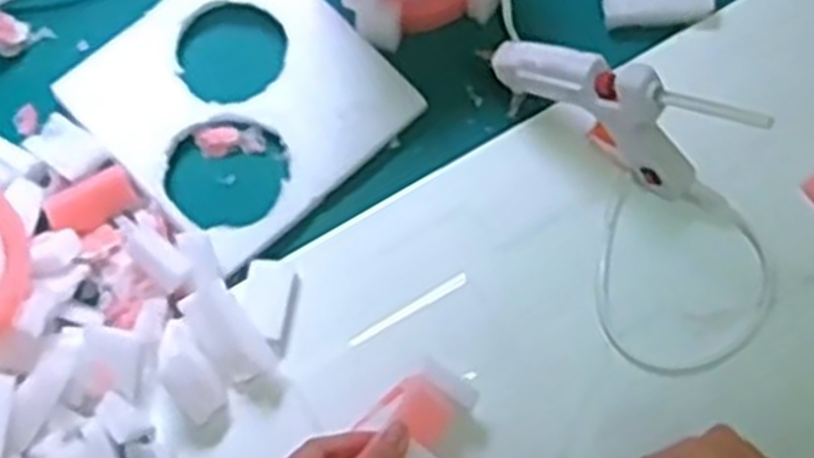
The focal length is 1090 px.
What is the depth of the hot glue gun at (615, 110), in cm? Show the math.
Endpoints: (489, 58), (773, 121)
Physical size ≈ 17.8 cm
Apparent size = √((773 − 489)² + (121 − 58)²) = 291 px
Depth = focal length × physical size / apparent size = 1090 × 17.8 / 291 = 66.7 cm
